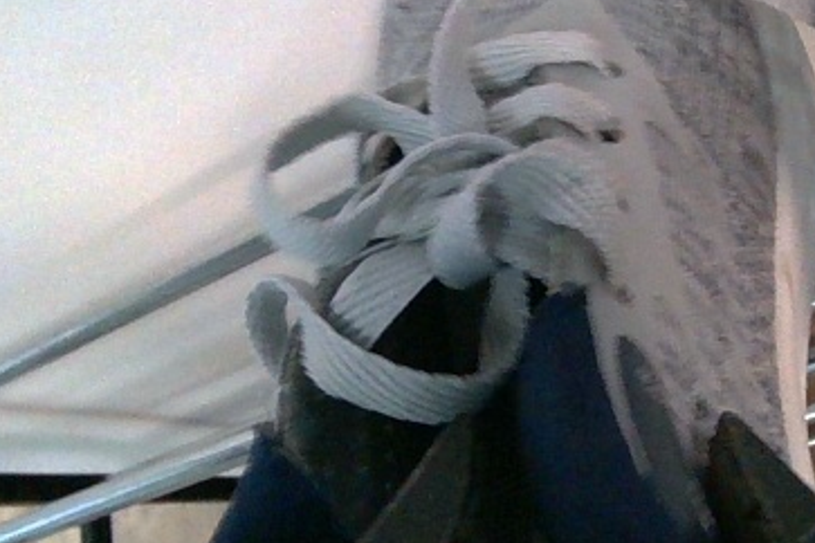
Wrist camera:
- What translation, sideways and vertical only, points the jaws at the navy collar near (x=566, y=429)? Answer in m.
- Left: 0.004 metres; up: 0.014 metres.
